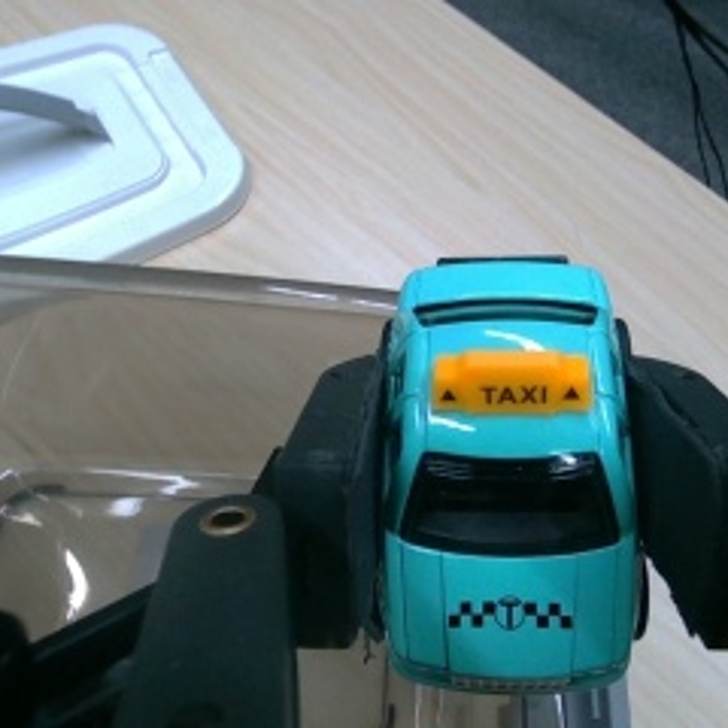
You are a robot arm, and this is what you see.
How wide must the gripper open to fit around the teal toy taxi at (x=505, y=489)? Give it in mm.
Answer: Approximately 31 mm.
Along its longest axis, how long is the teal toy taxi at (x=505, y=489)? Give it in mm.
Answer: Approximately 60 mm.
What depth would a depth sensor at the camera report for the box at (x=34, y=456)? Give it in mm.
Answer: Approximately 288 mm.
